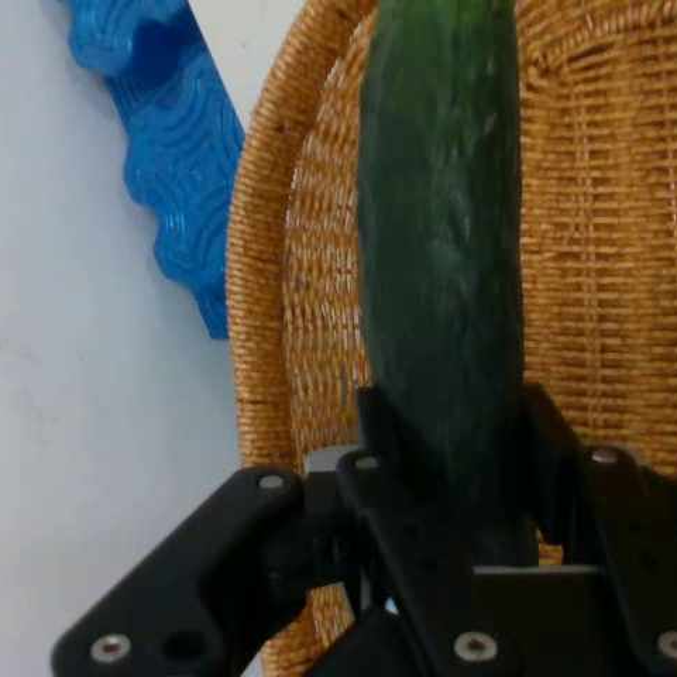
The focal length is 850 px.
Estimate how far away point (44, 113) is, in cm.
75.2
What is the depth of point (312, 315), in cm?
30.6
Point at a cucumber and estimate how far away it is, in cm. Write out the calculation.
Position in the image: (440, 105)
Opposite edges: (361, 286), (521, 280)
Size in the image = sqrt((521 - 361)**2 + (286 - 280)**2) = 160 px
Actual size ~ 3.1 cm
Distance = focal length * actual size / size in the image = 850 * 3.1 / 160 = 16.5 cm
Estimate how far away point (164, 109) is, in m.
0.823
